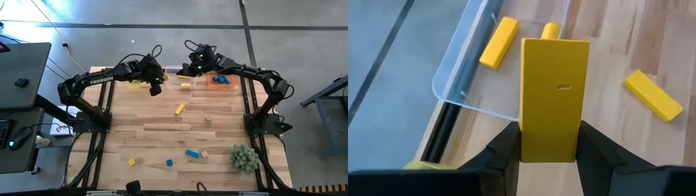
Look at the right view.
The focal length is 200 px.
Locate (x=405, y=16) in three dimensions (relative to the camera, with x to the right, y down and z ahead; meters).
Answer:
(-0.970, -0.675, 1.663)

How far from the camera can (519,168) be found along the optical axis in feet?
0.91

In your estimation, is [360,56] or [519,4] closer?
[519,4]

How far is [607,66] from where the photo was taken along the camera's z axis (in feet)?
0.96

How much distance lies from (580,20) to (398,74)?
1.55 metres

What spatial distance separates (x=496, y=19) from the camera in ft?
1.16

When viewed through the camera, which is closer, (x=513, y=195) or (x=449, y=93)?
(x=513, y=195)

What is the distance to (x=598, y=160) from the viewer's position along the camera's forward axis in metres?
0.07

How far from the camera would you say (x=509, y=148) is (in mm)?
76

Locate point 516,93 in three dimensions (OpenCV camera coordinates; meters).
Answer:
(-0.009, -0.007, 0.309)

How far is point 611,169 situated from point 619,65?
26.7 cm

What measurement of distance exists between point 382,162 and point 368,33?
110.4cm

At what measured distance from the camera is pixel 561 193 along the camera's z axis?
0.26 m

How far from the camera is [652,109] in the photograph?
0.26 meters

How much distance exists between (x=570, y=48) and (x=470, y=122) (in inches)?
10.12

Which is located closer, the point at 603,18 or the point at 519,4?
the point at 603,18

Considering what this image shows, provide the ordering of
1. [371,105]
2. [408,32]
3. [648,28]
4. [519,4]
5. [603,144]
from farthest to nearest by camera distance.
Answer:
[408,32]
[371,105]
[519,4]
[648,28]
[603,144]

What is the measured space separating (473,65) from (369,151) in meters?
1.45

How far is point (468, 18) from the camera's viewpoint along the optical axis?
0.958ft

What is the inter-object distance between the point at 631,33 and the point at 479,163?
1.066 feet

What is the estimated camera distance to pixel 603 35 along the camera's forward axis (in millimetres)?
310

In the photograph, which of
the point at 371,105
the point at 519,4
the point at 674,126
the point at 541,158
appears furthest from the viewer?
the point at 371,105

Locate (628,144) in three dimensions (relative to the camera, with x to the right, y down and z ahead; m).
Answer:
(0.142, 0.062, 0.257)
